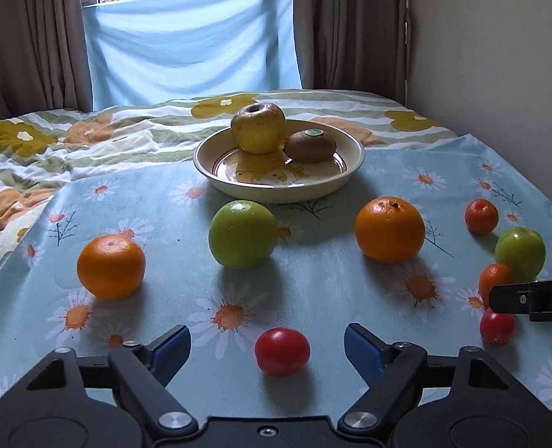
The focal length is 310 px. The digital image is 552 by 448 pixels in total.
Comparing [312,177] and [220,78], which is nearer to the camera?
[312,177]

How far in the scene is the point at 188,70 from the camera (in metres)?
1.47

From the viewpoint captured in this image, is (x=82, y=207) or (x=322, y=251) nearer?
(x=322, y=251)

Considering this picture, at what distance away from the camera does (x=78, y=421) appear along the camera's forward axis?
48 mm

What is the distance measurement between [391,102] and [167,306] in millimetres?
1349

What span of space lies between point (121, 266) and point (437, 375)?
0.21 m

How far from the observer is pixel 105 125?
1115 mm

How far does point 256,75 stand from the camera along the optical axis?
5.090 feet

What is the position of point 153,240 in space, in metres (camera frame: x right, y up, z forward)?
(-0.118, -0.015, 0.288)

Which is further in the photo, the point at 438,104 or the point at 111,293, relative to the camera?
the point at 438,104

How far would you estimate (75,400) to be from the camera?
0.06 metres

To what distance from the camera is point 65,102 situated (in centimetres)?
130.3

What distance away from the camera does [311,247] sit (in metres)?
0.27

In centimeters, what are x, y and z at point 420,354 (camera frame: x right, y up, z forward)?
(4.7, -4.1, 8.8)

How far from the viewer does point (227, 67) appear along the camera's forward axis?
58.96 inches

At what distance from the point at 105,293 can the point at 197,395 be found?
0.11 meters

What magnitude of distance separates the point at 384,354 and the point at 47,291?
0.29 m
